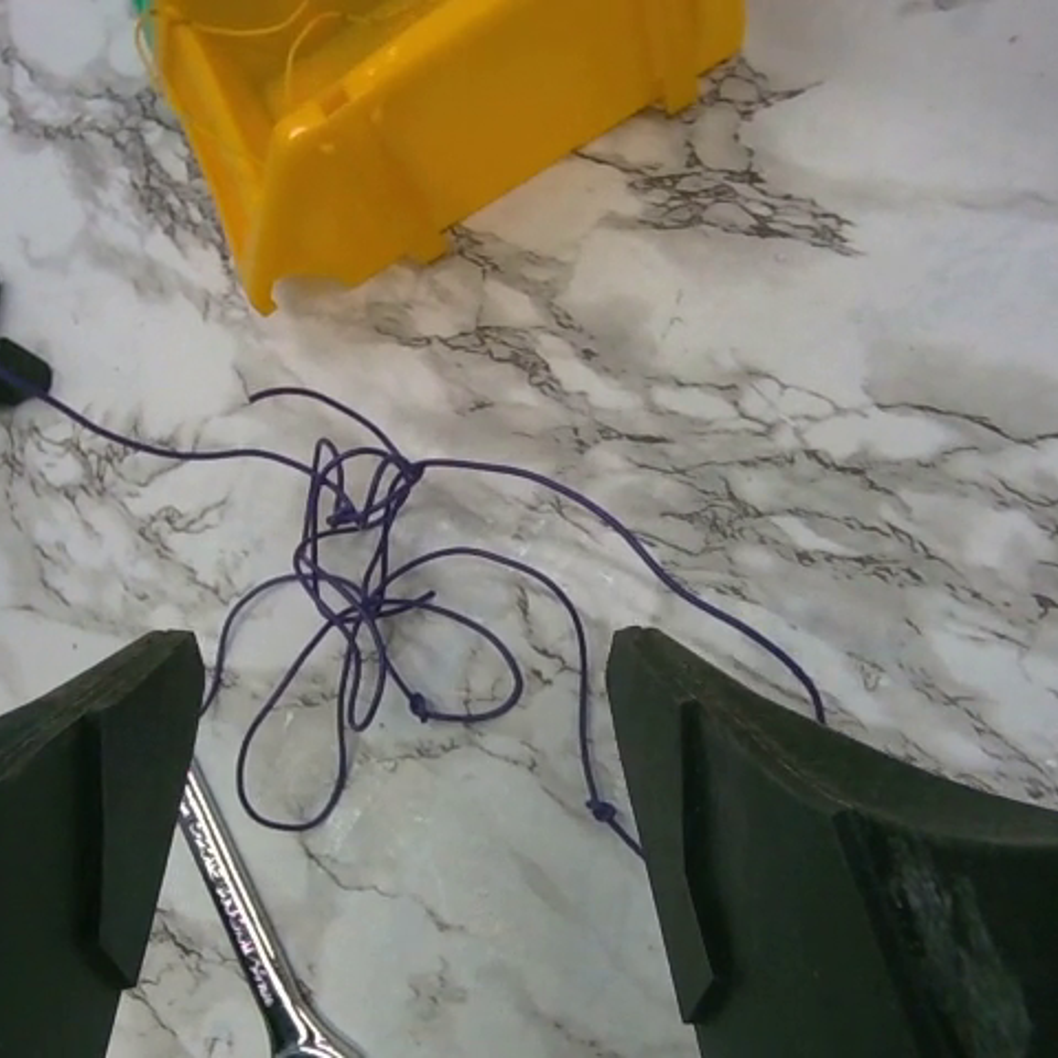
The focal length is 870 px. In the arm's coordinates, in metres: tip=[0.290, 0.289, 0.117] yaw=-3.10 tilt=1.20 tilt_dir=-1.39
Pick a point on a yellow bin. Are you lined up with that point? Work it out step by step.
Yellow bin: at (351, 126)
Going straight down, the gripper lands at: (537, 706)
Gap right in the picture: about -0.023 m
Gap up in the picture: about 0.138 m
Picture right, in the arm's axes = (cos(yaw), sin(yaw)) = (cos(-3.10), sin(-3.10)) = (-0.999, -0.042)
Picture up, in the arm's axes = (-sin(yaw), cos(yaw)) = (0.042, -0.999)
Move = gap right * picture right + gap up * picture up = -0.023 * (-0.999, -0.042) + 0.138 * (0.042, -0.999) = (0.029, -0.137) m
Target = tip + move = (0.290, 0.289) + (0.029, -0.137) = (0.319, 0.152) m
Length of the move = sqrt(0.029^2 + (-0.137)^2) = 0.140 m
Lined up (within 0.02 m)? 0.140 >= 0.02, so no
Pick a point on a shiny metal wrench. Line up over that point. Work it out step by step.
Shiny metal wrench: at (214, 849)
Going straight down, the gripper lands at: (537, 706)
Gap right in the picture: about -0.101 m
Gap up in the picture: about -0.038 m
Picture right, in the arm's axes = (cos(yaw), sin(yaw)) = (cos(-3.10), sin(-3.10)) = (-0.999, -0.042)
Picture up, in the arm's axes = (-sin(yaw), cos(yaw)) = (0.042, -0.999)
Move = gap right * picture right + gap up * picture up = -0.101 * (-0.999, -0.042) + (-0.038) * (0.042, -0.999) = (0.099, 0.042) m
Target = tip + move = (0.290, 0.289) + (0.099, 0.042) = (0.389, 0.331) m
Length of the move = sqrt(0.099^2 + 0.042^2) = 0.108 m
Lined up to begin with (within 0.02 m)? 0.108 >= 0.02, so no
